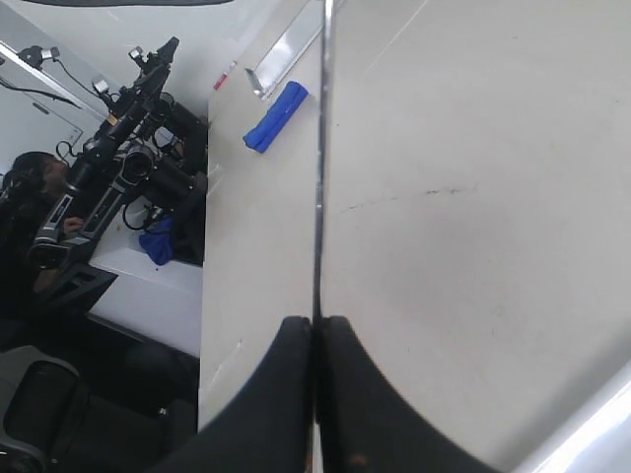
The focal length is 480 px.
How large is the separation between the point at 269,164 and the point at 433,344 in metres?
0.551

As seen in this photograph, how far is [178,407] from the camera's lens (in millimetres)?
513

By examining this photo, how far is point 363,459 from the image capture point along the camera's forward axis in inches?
2.48

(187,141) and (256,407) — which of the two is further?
(187,141)

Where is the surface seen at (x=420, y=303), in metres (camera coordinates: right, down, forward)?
(0.078, 0.062, 0.355)

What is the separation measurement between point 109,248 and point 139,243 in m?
0.074

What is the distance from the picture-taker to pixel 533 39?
441mm

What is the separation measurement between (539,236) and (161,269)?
1100mm

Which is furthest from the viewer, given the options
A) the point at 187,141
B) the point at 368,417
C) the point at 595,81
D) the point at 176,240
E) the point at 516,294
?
the point at 187,141

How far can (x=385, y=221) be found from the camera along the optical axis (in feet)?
1.482

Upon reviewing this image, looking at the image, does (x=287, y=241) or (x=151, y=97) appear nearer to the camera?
(x=287, y=241)

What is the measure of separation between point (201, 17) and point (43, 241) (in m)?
1.198

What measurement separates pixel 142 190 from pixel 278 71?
438 mm

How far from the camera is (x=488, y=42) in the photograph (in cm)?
49.9

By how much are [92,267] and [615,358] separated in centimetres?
125.4

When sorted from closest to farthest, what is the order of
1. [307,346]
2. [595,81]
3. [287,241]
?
[307,346]
[595,81]
[287,241]

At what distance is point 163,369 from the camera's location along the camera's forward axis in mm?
1286

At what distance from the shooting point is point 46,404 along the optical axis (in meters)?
0.419

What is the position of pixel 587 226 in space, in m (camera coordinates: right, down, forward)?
(0.160, 0.005, 0.288)

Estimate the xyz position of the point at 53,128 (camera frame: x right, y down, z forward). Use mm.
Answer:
(-1474, -504, 2778)

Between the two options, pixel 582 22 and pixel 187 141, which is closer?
pixel 582 22

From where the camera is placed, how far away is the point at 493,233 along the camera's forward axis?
340 mm

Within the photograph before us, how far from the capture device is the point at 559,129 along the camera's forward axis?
1.151 feet
